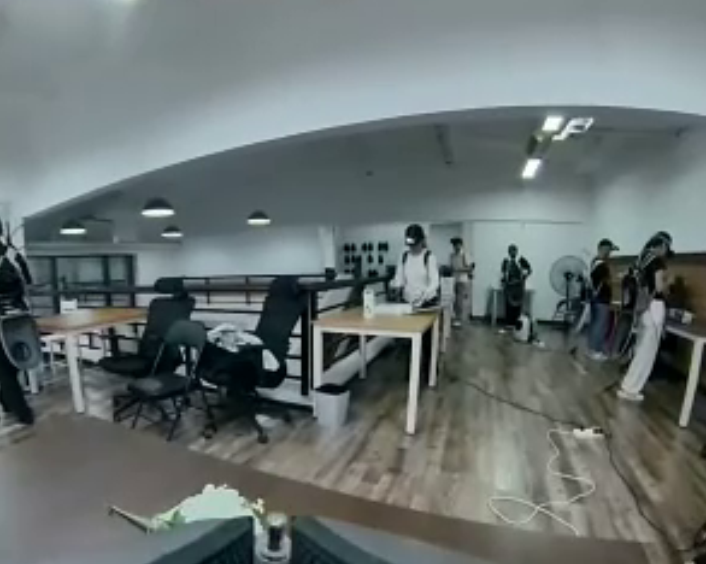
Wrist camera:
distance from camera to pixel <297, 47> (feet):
8.2
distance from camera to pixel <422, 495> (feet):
5.2
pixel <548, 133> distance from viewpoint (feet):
13.0
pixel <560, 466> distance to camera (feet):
6.1
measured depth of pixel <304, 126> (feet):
8.3
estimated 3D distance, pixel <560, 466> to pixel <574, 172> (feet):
14.5
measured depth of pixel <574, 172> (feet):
16.1
